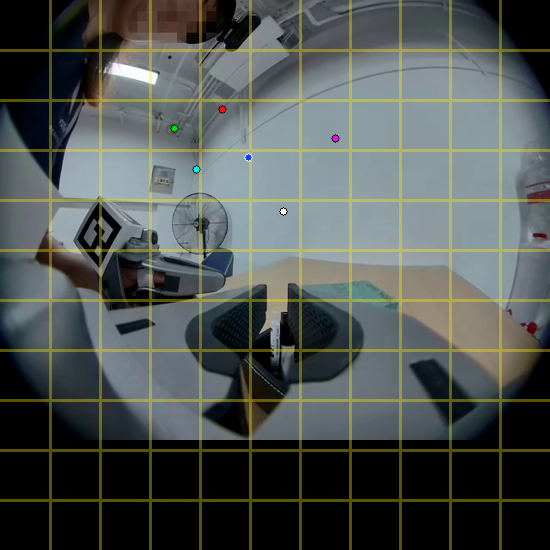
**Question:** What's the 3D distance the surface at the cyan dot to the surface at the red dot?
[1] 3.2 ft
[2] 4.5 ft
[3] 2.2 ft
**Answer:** 2

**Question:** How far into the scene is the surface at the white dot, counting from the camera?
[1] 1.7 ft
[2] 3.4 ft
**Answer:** 2

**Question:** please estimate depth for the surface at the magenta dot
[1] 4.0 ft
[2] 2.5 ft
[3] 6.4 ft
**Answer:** 2

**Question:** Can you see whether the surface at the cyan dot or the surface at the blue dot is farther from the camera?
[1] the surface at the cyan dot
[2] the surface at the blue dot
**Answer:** 1

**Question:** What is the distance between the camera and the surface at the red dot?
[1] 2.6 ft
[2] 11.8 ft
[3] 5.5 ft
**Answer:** 3

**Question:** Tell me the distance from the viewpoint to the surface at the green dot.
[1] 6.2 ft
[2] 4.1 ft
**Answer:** 1

